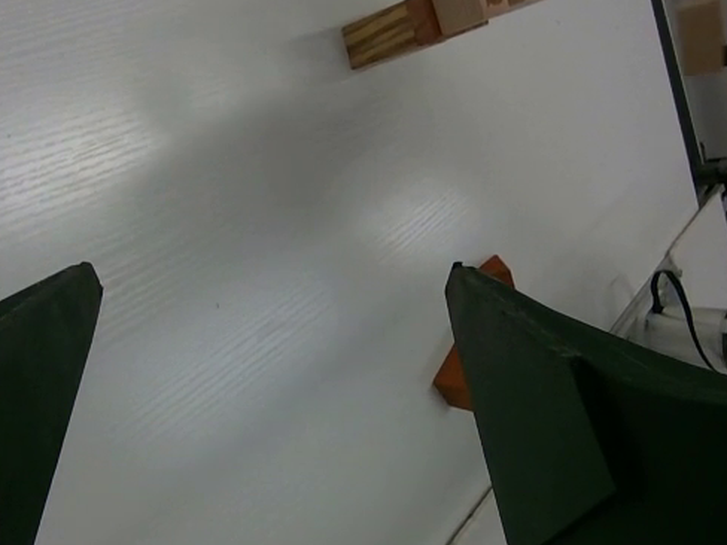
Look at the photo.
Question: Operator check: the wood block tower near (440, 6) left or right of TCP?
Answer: right

